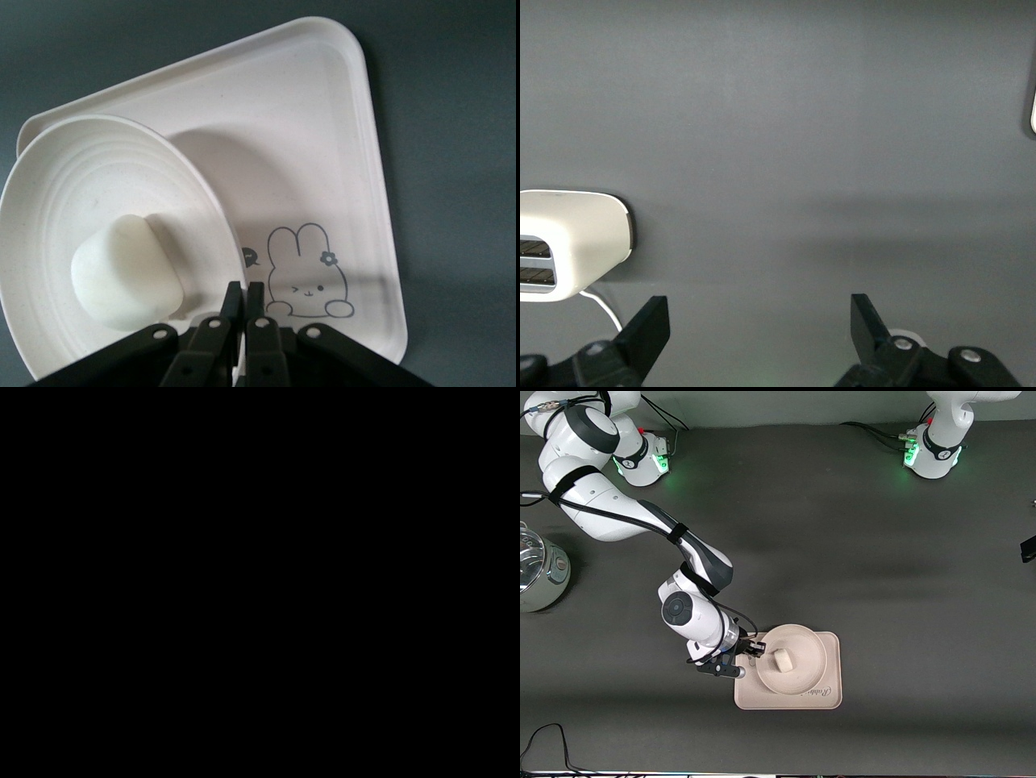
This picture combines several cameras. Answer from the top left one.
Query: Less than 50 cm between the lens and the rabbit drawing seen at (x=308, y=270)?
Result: Yes.
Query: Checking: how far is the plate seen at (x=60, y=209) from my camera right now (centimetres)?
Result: About 19.1 cm from the camera.
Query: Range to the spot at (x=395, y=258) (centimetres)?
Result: It's roughly 18.5 cm from the lens.
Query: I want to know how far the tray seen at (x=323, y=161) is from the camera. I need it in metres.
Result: 0.195 m, roughly.
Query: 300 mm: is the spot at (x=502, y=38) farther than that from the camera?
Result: No.
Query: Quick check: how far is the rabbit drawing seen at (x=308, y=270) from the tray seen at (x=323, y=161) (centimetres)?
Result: Close to 7.2 cm.
